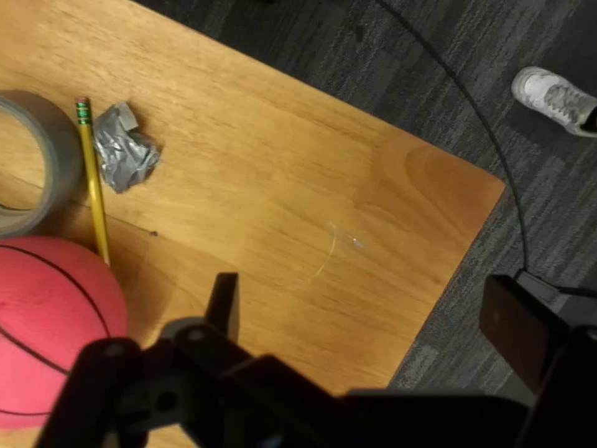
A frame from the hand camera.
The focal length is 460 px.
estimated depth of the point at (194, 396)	4.5 inches.
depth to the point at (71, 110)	12.1 inches.
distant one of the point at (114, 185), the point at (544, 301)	The point at (544, 301).
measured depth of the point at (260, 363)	3.8 inches.
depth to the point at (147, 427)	4.4 inches.
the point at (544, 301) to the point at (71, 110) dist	59.3 inches.
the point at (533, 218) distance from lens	53.9 inches.
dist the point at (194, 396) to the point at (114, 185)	9.1 inches.
